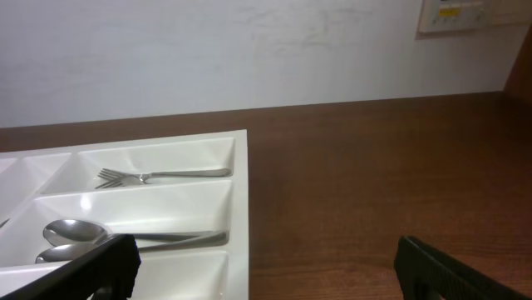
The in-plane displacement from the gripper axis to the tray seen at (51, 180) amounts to 11 in to the left and 5 in down.
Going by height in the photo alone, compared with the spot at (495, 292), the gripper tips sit higher.
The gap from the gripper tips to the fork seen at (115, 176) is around 15 in.
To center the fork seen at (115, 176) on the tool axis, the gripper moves 9 in to the left and 5 in down.
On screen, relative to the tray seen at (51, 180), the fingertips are lower.
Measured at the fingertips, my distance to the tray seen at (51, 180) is 15 in.
